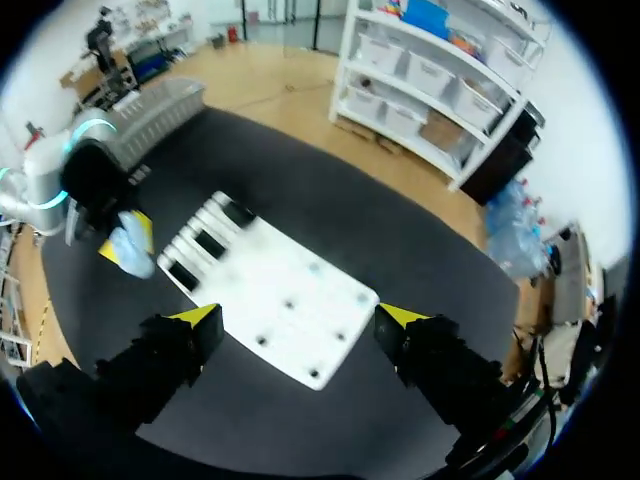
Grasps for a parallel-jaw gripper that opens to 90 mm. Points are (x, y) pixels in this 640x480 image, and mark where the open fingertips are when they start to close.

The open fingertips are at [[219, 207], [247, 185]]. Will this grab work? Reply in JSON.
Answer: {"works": false, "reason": "misses"}

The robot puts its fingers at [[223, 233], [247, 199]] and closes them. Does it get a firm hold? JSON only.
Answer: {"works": true}

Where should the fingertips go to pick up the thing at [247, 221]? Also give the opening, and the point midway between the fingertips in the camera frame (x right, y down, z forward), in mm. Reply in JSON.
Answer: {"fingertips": [[229, 230], [249, 206]], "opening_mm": 47, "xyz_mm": [-100, -22, 301]}

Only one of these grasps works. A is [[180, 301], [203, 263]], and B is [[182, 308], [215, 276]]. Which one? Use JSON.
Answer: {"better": "A", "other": "slips"}

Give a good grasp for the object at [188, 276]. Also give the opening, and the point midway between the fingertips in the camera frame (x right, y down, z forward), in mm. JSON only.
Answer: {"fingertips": [[178, 289], [195, 266]], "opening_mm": 43, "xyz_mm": [-169, 63, 258]}

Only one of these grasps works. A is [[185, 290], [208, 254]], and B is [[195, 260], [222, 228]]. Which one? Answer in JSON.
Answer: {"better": "B", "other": "finger_hits_object"}

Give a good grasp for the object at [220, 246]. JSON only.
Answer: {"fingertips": [[202, 257], [221, 235]]}

